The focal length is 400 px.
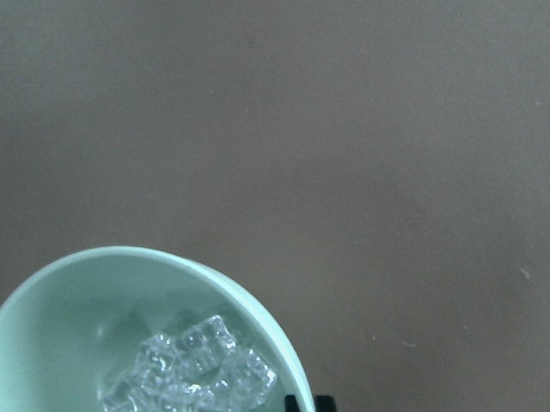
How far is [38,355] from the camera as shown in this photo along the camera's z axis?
18.1cm

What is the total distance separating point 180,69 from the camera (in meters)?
0.200

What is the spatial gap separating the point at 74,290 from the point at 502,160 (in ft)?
0.643

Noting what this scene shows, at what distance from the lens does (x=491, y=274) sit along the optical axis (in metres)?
0.164

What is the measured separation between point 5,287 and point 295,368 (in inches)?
6.36

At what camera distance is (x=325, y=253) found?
17.9 centimetres

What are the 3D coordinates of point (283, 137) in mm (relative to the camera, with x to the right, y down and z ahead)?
(3, -31, 186)

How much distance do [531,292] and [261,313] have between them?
0.370ft

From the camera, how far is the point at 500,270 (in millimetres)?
163

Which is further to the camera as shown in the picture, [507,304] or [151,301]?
[151,301]

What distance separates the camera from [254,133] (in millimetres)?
189

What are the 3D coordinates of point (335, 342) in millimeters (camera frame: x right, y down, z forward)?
(26, 61, 175)

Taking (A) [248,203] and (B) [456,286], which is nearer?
(B) [456,286]

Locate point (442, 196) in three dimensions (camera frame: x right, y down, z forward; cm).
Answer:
(7.1, -0.3, 17.0)

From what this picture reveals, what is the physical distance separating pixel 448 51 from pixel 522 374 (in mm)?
138

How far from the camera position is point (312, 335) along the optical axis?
17.7 cm

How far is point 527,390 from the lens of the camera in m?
0.158

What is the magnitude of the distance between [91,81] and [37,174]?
0.192ft

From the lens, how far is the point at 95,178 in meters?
0.206

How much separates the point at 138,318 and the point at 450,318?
0.139 metres
